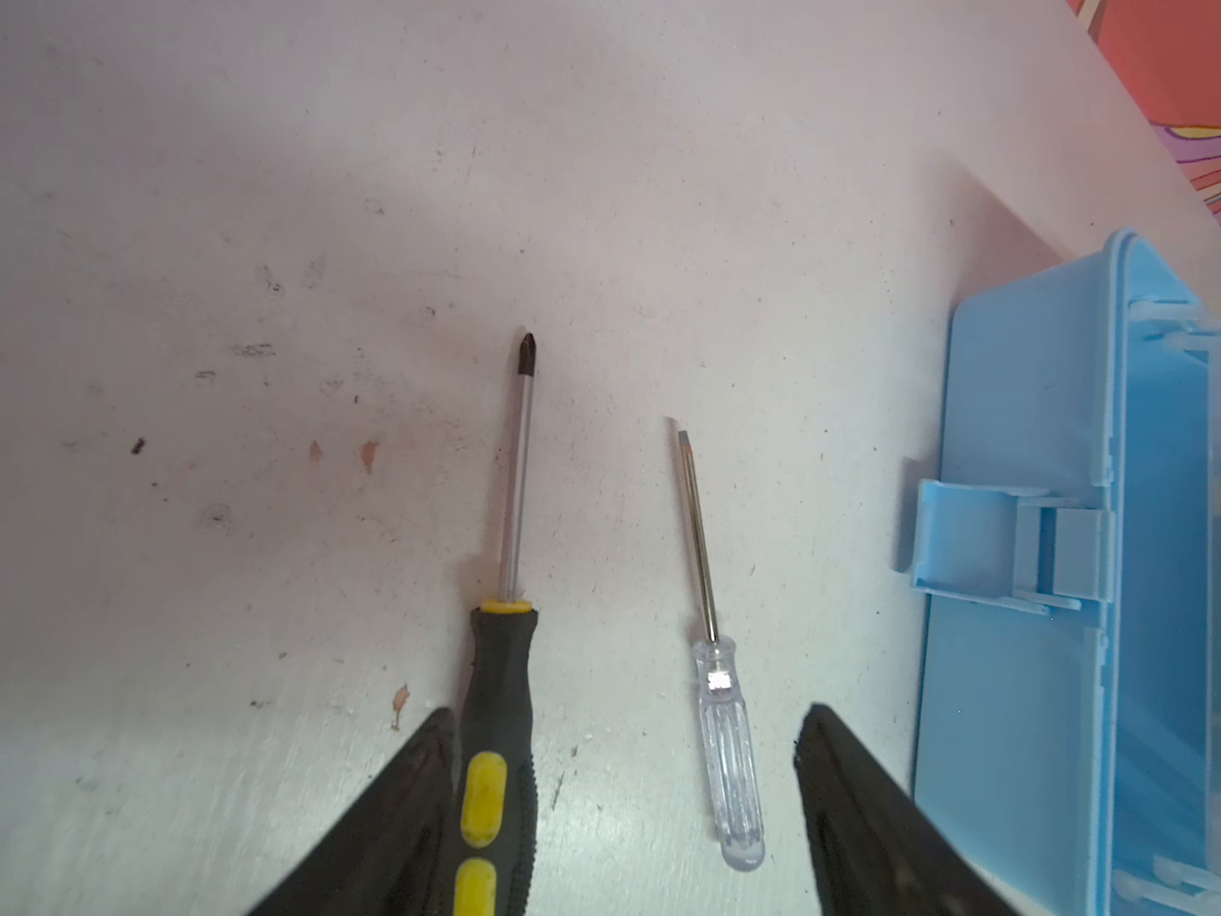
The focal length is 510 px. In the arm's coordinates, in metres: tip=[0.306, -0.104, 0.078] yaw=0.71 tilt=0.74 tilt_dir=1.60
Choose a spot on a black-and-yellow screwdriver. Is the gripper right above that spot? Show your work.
Black-and-yellow screwdriver: pixel (491, 837)
Going straight down, the gripper lands at: (522, 663)
Offset right in the image: about -0.010 m
Offset up in the image: about -0.036 m
Image right, in the arm's axes = (cos(yaw), sin(yaw)) = (cos(0.71), sin(0.71)) = (0.758, 0.652)
Image up, in the arm's axes = (-sin(yaw), cos(yaw)) = (-0.652, 0.758)
Move = offset right * image right + offset up * image up = -0.010 * (0.758, 0.652) + (-0.036) * (-0.652, 0.758) = (0.016, -0.034) m
Target = tip + move = (0.306, -0.104) + (0.016, -0.034) = (0.322, -0.138) m
Length of the move = sqrt(0.016^2 + (-0.034)^2) = 0.038 m
Lined up (within 0.02 m)? 0.038 >= 0.02, so no
